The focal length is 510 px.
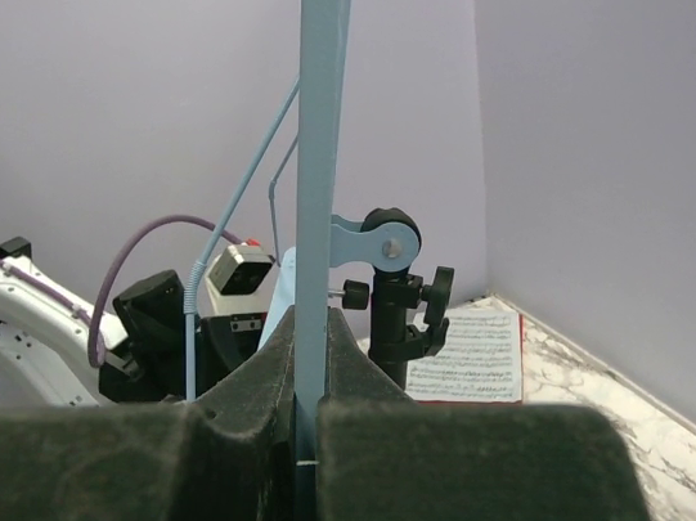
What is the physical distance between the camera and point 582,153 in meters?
0.81

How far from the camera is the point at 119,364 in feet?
1.62

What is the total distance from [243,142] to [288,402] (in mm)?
830

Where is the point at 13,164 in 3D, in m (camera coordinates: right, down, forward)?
(-0.510, -0.147, 0.750)

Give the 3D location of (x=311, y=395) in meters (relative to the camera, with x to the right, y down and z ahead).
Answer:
(-0.006, 0.022, 0.084)

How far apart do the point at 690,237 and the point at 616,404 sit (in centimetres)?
28.4

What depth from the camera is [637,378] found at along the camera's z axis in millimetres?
828

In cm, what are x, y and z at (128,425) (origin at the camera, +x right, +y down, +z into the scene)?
(-1.5, 1.1, 3.4)

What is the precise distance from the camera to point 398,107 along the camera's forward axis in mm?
942

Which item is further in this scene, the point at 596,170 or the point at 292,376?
the point at 596,170

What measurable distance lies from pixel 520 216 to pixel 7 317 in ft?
2.82

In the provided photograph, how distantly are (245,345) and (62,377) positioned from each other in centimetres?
31.7

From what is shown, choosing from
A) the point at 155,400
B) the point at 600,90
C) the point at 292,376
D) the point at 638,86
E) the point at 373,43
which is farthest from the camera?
the point at 373,43

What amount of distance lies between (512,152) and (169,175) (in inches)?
24.80

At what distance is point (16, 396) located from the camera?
0.88 m

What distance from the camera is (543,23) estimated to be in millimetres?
800

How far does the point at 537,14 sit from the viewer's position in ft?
2.65

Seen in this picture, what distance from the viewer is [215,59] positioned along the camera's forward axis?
31.55 inches

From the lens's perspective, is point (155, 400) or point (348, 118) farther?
point (348, 118)

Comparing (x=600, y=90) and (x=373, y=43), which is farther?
(x=373, y=43)

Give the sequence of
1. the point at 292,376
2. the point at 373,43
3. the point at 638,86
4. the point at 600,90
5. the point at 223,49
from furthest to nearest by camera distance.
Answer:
the point at 373,43
the point at 223,49
the point at 600,90
the point at 638,86
the point at 292,376

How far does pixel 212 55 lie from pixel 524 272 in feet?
2.36

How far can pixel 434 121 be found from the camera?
3.216 ft
